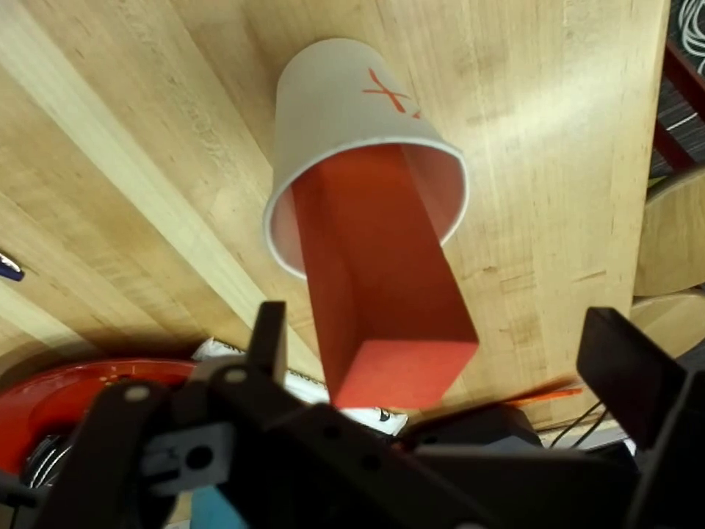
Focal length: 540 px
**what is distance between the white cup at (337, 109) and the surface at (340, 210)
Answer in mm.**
44 mm.

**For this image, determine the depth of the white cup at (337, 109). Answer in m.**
0.193 m.

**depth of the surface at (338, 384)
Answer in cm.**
15.7 cm.

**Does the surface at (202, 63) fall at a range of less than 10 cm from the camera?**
No.

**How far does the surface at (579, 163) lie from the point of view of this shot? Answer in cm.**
32.7 cm.

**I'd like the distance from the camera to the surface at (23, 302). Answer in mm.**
340 mm.

